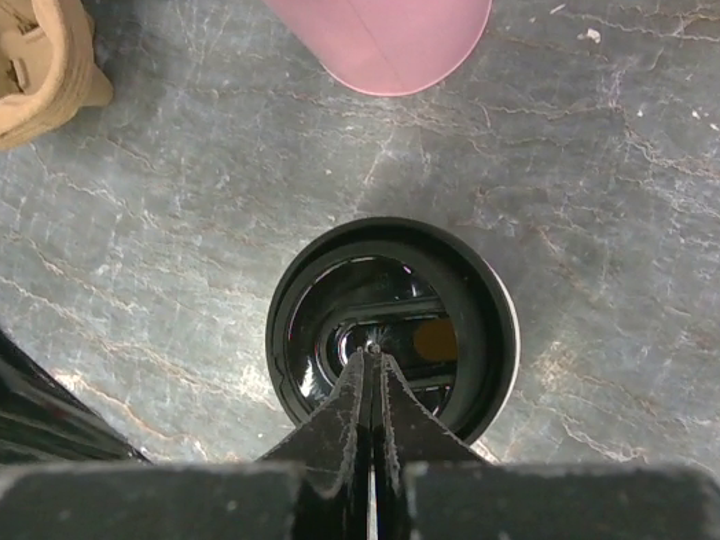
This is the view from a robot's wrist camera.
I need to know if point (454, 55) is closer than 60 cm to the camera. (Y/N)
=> Y.
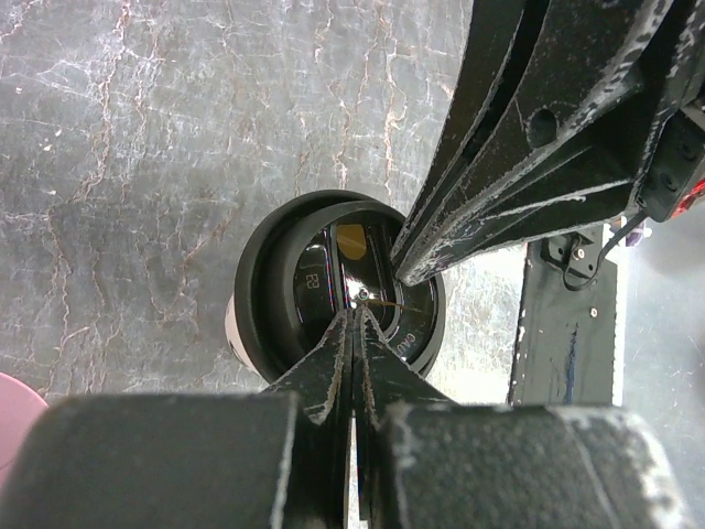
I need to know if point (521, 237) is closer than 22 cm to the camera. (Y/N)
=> Y.
